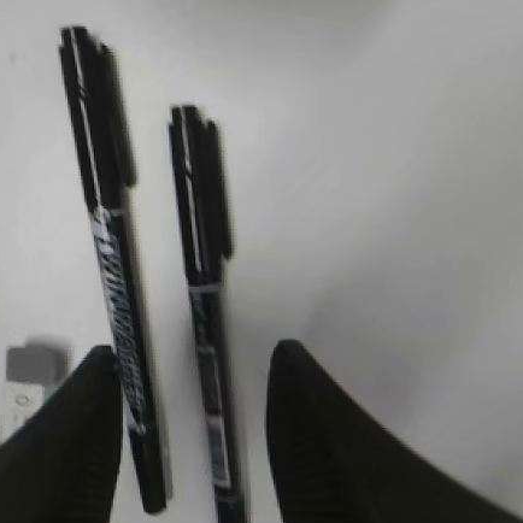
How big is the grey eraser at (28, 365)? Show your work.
True size: about 1.5 cm
Edge pixels: (6, 365), (62, 365)
Size in pixels = 62 - 6 = 56 px
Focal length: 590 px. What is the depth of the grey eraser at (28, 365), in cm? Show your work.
Depth = focal length * true size / size in pixels = 590 * 1.5 / 56 = 15.8 cm
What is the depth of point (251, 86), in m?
0.154
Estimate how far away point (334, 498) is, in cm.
7.5
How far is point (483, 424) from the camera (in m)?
0.167
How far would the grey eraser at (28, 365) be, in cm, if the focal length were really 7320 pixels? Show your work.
Depth = focal length * true size / size in pixels = 7320 * 1.5 / 56 = 196.1 cm
